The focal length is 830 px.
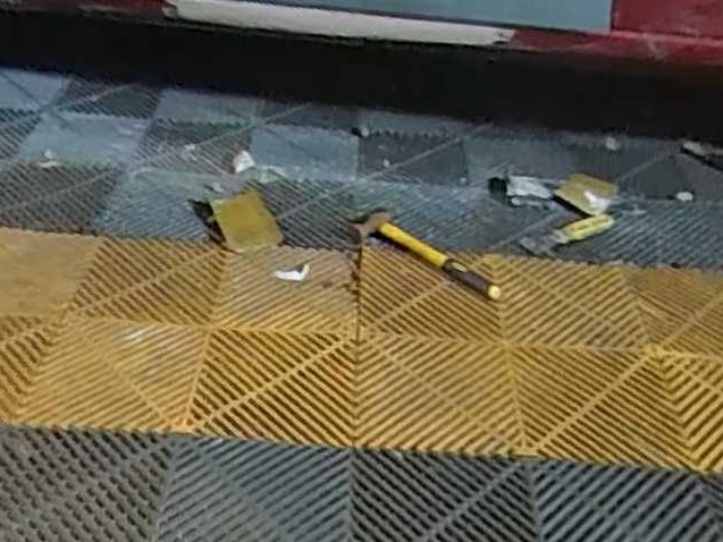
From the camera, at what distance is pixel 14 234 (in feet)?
3.993

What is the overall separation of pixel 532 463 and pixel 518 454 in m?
0.020

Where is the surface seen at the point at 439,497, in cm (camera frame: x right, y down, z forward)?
(8.5, 24.7, 90.3)

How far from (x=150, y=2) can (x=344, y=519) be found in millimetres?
853

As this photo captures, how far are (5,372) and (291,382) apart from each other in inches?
13.88

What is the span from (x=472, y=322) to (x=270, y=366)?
11.09 inches

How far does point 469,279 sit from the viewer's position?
3.969ft

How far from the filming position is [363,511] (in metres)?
0.878

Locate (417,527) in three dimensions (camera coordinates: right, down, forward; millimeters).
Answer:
(58, 271, 872)

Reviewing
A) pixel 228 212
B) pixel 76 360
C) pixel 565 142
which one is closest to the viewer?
pixel 76 360

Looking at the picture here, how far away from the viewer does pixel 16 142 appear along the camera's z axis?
148.4cm

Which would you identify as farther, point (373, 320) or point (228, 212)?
point (228, 212)

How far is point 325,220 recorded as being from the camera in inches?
52.10

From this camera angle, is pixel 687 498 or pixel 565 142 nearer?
pixel 687 498

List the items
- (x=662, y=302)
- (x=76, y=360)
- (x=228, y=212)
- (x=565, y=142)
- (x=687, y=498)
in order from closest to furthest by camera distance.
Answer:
1. (x=687, y=498)
2. (x=76, y=360)
3. (x=662, y=302)
4. (x=228, y=212)
5. (x=565, y=142)

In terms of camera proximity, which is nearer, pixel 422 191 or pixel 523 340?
pixel 523 340

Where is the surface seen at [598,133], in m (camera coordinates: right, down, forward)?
(0.447, -0.260, 1.571)

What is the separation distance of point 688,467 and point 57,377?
761 millimetres

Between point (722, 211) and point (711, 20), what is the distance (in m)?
0.322

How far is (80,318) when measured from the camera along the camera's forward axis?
1096mm

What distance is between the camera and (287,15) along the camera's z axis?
49.03 inches

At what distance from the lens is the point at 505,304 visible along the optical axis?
3.889ft

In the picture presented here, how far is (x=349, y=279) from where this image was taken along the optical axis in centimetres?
119.2
